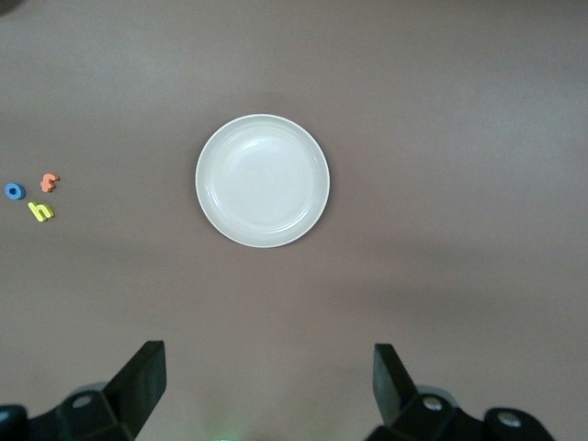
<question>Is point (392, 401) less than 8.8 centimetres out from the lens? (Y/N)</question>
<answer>N</answer>
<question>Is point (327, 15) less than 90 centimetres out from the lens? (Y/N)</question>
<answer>Y</answer>
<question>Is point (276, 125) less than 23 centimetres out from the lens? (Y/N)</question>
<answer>N</answer>
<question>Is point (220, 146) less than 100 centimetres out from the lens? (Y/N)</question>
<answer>Y</answer>
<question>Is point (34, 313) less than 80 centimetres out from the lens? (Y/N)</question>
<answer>Y</answer>
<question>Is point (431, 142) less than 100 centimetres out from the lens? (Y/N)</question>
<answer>Y</answer>
